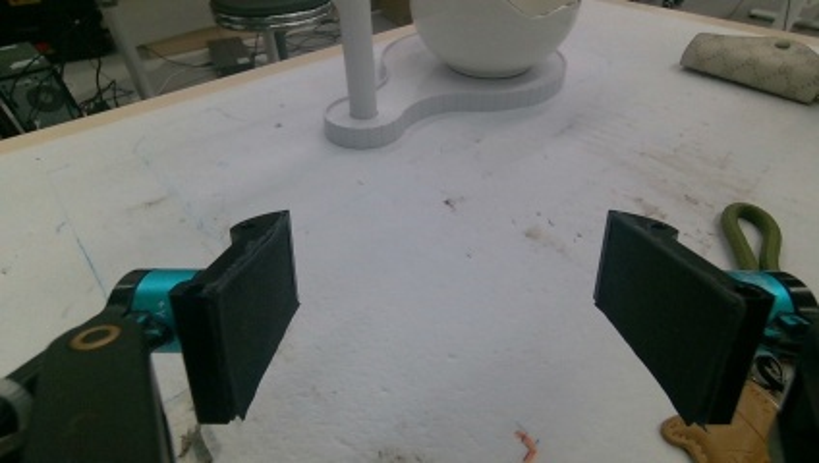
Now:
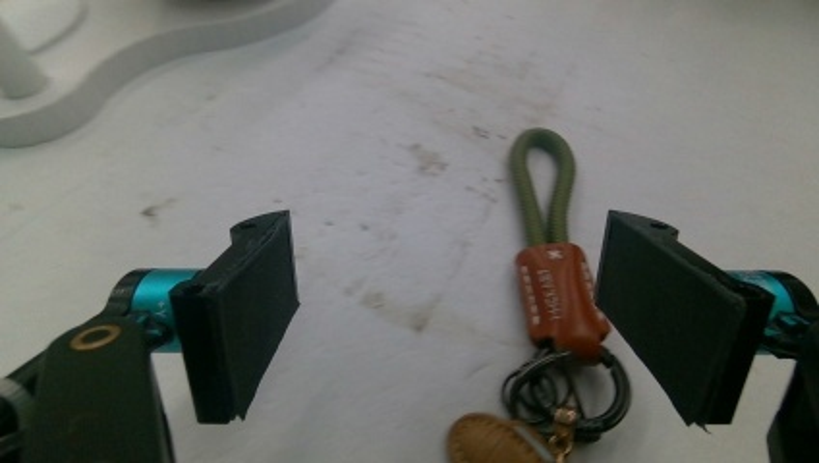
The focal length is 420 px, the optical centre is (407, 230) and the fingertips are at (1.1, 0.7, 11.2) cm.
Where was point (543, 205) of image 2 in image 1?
[756, 257]
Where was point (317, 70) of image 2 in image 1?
[553, 136]
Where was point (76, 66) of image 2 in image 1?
[394, 105]
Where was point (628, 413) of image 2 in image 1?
out of view
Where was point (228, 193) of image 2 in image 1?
[502, 202]
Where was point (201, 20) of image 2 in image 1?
[472, 89]
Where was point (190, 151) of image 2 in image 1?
[469, 171]
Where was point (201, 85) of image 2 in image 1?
[469, 132]
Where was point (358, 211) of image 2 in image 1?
[599, 231]
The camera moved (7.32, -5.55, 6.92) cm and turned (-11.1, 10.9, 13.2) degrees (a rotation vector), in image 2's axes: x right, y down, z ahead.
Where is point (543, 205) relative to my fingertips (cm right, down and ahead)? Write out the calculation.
Same point in image 1: (756, 257)
Lens distortion: small
Without the rotation = (756, 257) rotated by (11.1, -10.9, -13.2) degrees = (633, 113)
Shift in y = 113 - 205 = -92 px
Pixels from centre = 113 - 230 = -117 px
Depth = (focal length * move down - pixels from centre * move ahead) / shift = (420 * (-5.55) - (-117) * 6.92) / (-92) = (-2331 - (-809.64)) / (-92) = -1521.36 / (-92) = 16.5 cm
Right of the camera = (x - centre x) * depth / focal length = (543 - 407) * 16.5 / 420 = 5.3 cm
Down from the camera = (y - centre y) * depth / focal length = (205 - 230) * 16.5 / 420 = -1.0 cm
From the fingertips = (right, down, depth) - fingertips = (5.3, -1.0, 16.5) - (1.1, 0.7, 11.2) = (4.2, -1.7, 5.3) cm
Between the fingers? no
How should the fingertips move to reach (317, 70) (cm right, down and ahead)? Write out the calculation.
Same point in image 1: (553, 136)
Lens distortion: small
Without the rotation = (553, 136) rotated by (11.1, -10.9, -13.2) degrees = (440, 29)
Shift in x = 440 - 317 = 123 px
Pixels from centre = 440 - 407 = 33 px
Depth = (focal length * move right - pixels from centre * move ahead) / shift = (420 * 7.32 - 33 * 6.92) / 123 = (3074.4 - 228.36) / 123 = 2846.04 / 123 = 23.1 cm
Right of the camera = (x - centre x) * depth / focal length = (317 - 407) * 23.1 / 420 = -5.0 cm
Down from the camera = (y - centre y) * depth / focal length = (70 - 230) * 23.1 / 420 = -8.8 cm
From the fingertips = (right, down, depth) - fingertips = (-5.0, -8.8, 23.1) - (1.1, 0.7, 11.2) = (-6.1, -9.5, 11.9) cm
Between the fingers? no
